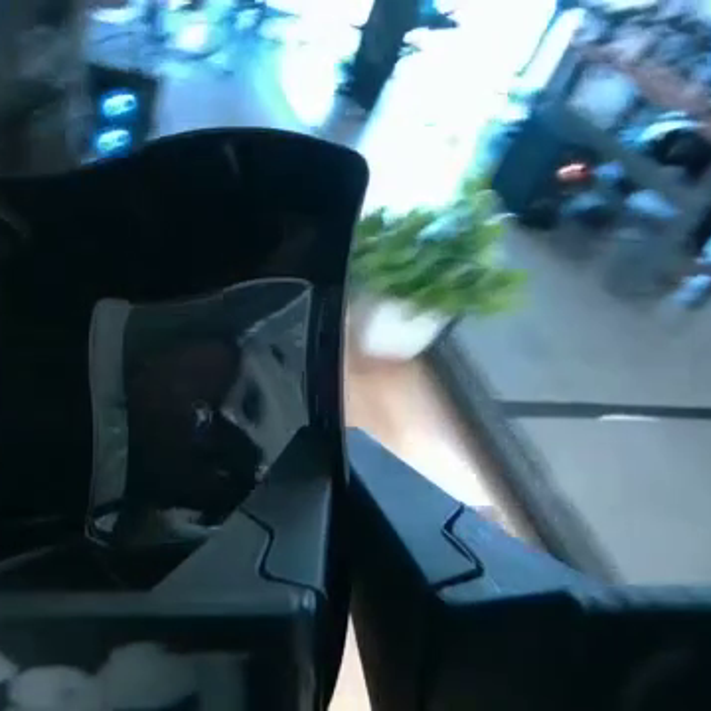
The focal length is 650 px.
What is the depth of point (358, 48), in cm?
362.2
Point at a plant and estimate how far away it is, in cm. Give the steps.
Pixel: (433, 267)
Edges: (413, 208), (451, 316)
Span in the image = √((451 − 413)² + (316 − 208)²) = 114 px
Actual span ≈ 9.3 cm
Distance = focal length × actual span ÷ span in the image = 650 × 9.3 ÷ 114 = 53.0 cm
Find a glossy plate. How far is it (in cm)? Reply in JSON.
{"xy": [149, 376], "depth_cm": 13.3}
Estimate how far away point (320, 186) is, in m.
0.115
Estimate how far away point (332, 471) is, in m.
0.088
